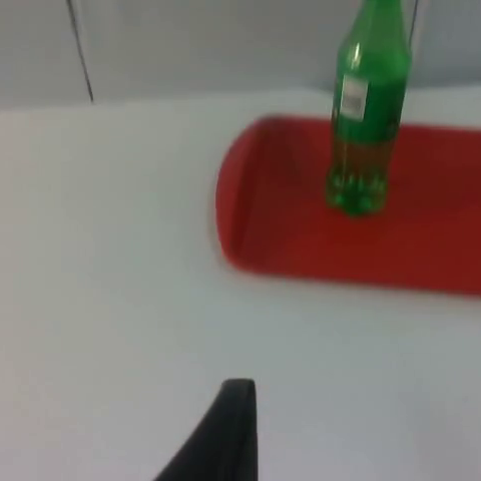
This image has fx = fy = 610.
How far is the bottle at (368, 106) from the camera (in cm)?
51.9
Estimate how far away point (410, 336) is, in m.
0.502
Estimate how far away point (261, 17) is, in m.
0.715
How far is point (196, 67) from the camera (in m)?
0.745
